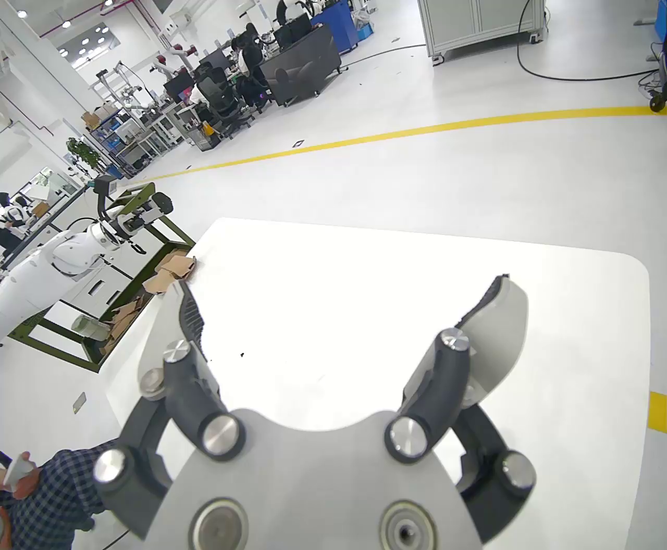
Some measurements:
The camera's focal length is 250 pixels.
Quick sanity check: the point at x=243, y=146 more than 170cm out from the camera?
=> Yes.
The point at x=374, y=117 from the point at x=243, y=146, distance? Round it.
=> Approximately 193cm.
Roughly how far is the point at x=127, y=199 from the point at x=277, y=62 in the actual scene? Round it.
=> Approximately 298cm.
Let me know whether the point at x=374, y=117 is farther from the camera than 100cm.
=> Yes.
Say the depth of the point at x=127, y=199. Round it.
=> Approximately 95cm.
